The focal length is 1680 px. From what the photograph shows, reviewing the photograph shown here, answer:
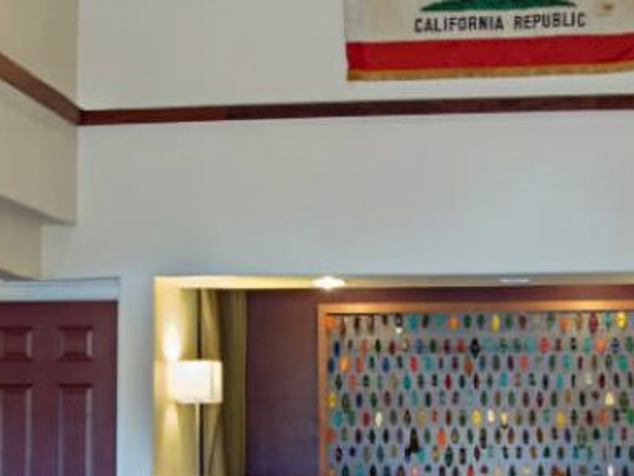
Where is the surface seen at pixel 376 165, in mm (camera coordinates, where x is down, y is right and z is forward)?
(-328, 264, 7736)

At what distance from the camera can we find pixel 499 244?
25.0ft

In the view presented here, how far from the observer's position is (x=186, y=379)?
26.1ft

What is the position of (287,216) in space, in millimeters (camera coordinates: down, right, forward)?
(-96, -142, 7764)

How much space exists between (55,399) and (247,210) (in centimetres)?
132

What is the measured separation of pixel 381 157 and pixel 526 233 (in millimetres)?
742

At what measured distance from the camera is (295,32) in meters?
7.85

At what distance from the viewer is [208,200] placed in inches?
307

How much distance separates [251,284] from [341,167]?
2.56 ft

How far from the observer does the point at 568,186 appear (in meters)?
7.62

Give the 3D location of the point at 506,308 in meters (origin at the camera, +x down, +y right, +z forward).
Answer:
(0.37, 0.98, 8.81)

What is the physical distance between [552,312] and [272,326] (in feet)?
4.82

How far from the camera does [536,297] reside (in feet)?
28.9

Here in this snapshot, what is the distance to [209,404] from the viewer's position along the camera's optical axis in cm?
842

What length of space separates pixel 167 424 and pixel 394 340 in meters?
1.52

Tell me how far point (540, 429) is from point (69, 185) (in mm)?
2770

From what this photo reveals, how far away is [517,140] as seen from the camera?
25.2 ft

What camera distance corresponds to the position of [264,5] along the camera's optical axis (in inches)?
310
